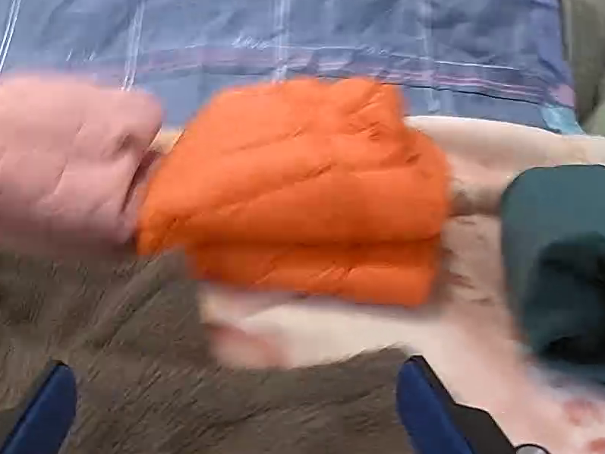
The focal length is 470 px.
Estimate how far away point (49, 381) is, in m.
0.100
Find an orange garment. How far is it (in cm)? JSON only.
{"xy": [303, 185], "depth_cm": 31.4}
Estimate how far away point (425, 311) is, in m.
0.307
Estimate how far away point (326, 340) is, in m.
0.290
